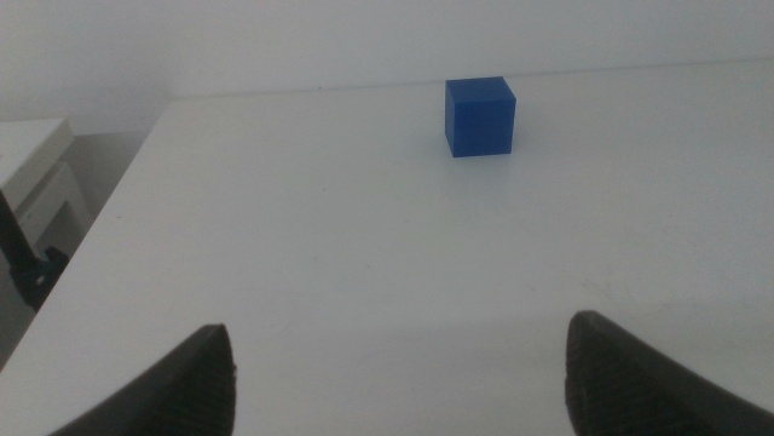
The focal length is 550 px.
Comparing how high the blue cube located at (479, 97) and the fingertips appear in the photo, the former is higher.
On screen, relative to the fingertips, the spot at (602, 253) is higher.
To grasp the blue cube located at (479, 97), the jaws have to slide right.
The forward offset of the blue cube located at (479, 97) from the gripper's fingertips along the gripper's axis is 14 inches.
